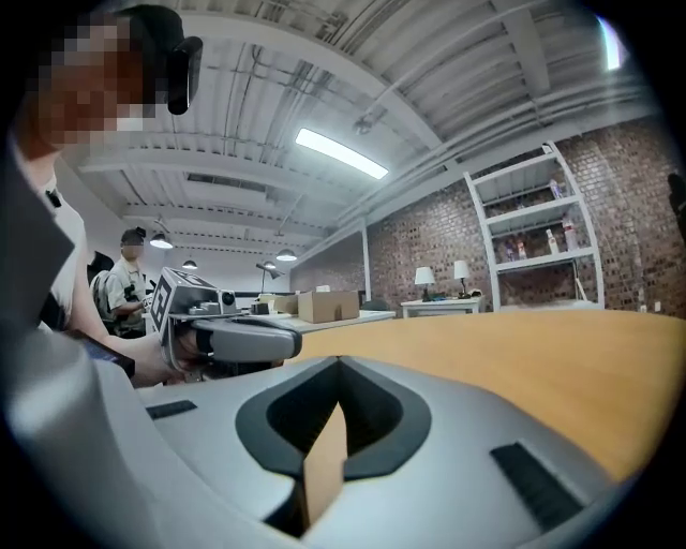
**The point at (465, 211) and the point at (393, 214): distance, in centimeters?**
131cm

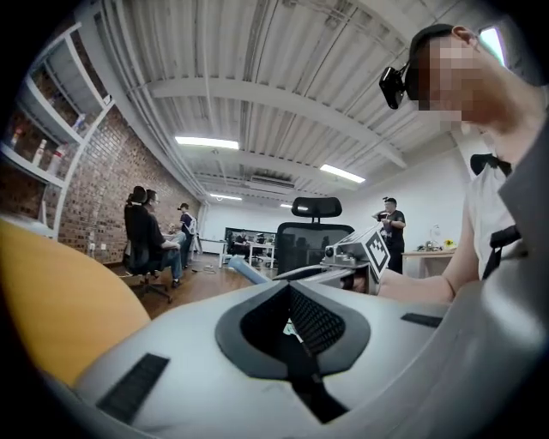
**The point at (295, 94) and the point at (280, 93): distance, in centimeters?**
23cm

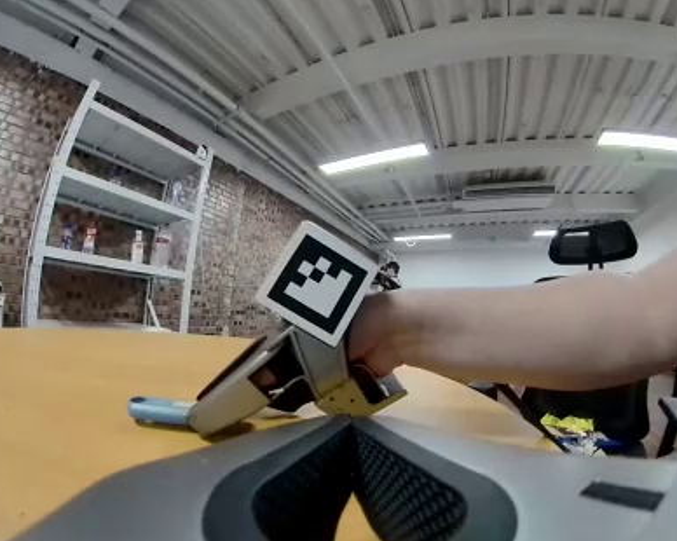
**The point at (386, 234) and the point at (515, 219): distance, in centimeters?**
265cm

